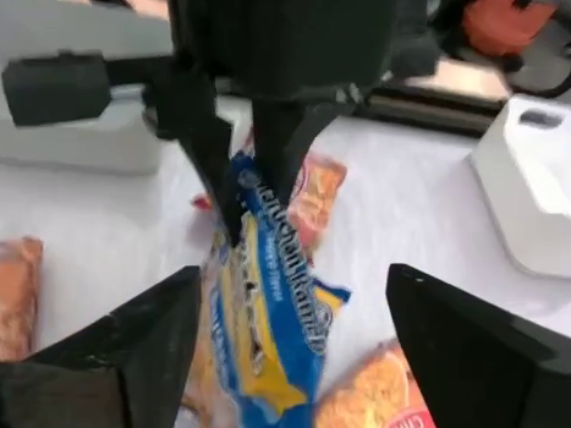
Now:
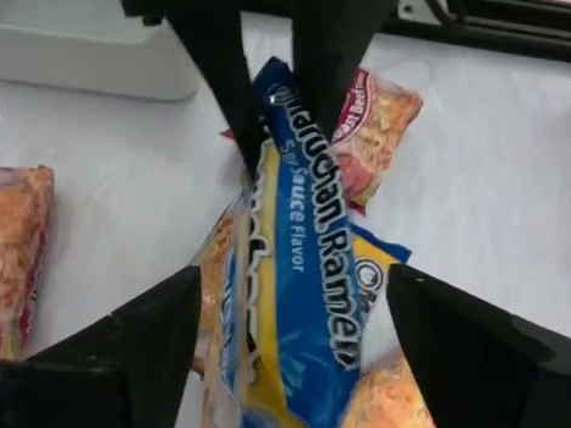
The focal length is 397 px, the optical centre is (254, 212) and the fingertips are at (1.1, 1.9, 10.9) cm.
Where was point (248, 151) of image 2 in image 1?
[230, 220]
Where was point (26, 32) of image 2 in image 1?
[9, 119]
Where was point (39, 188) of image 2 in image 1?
[32, 259]
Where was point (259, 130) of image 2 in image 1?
[237, 204]
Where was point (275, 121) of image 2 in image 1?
[248, 197]
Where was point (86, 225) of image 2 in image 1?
[71, 290]
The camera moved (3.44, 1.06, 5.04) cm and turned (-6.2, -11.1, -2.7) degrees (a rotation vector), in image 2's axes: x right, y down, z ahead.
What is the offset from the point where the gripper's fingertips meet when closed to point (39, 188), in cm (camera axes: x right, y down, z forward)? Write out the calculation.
In image 1: (32, 259)
Lens distortion: small
Without the rotation = (32, 259) rotated by (6.2, 11.1, 2.7) degrees = (124, 206)
Disparity in x = 124 - 39 = 85 px
Pixels from centre = 124 - 254 = -130 px
Depth = (focal length · move right - pixels from centre · move ahead) / disparity = (397 · 3.44 - (-130) · 5.04) / 85 = (1365.68 - (-655.2)) / 85 = 2020.88 / 85 = 23.8 cm
Right of the camera = (x - centre x) · depth / focal length = (39 - 254) · 23.8 / 397 = -12.9 cm
Down from the camera = (y - centre y) · depth / focal length = (188 - 212) · 23.8 / 397 = -1.4 cm
From the fingertips = (right, down, depth) - fingertips = (-12.9, -1.4, 23.8) - (1.1, 1.9, 10.9) = (-14.0, -3.3, 12.9) cm
Between the fingers? no
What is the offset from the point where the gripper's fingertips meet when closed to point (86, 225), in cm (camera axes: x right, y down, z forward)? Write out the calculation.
In image 1: (71, 290)
Lens distortion: small
Without the rotation = (71, 290) rotated by (6.2, 11.1, 2.7) degrees = (157, 236)
Disparity in x = 157 - 86 = 71 px
Pixels from centre = 157 - 254 = -97 px
Depth = (focal length · move right - pixels from centre · move ahead) / disparity = (397 · 3.44 - (-97) · 5.04) / 71 = (1365.68 - (-488.88)) / 71 = 1854.56 / 71 = 26.1 cm
Right of the camera = (x - centre x) · depth / focal length = (86 - 254) · 26.1 / 397 = -11.0 cm
Down from the camera = (y - centre y) · depth / focal length = (225 - 212) · 26.1 / 397 = 0.9 cm
From the fingertips = (right, down, depth) - fingertips = (-11.0, 0.9, 26.1) - (1.1, 1.9, 10.9) = (-12.1, -1.0, 15.2) cm
Between the fingers? no
